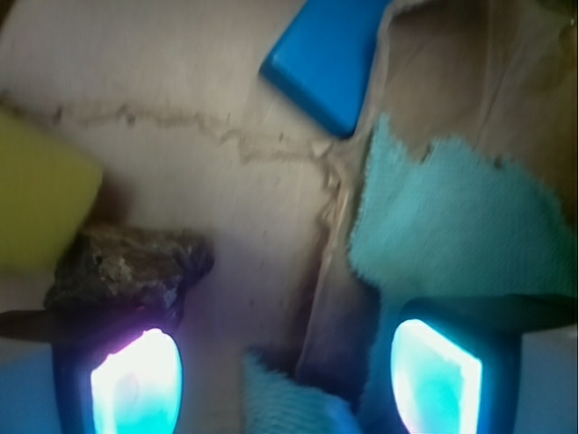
> Please report the distance between the lens and the spot at pixel <153, 51>. I need it in inches. A rough figure will do.
About 3 in
> How far into the scene is the spot at pixel <492, 25>, counting from the camera in inches? A rough figure will do.
About 4 in
> What is the Euclidean distance between the spot at pixel <433, 236> and the spot at pixel <492, 25> in inches? A rough figure will do.
About 3 in
> Please identify which of the spot at pixel <330, 23> and the spot at pixel <433, 236> is nearest the camera.
The spot at pixel <330, 23>
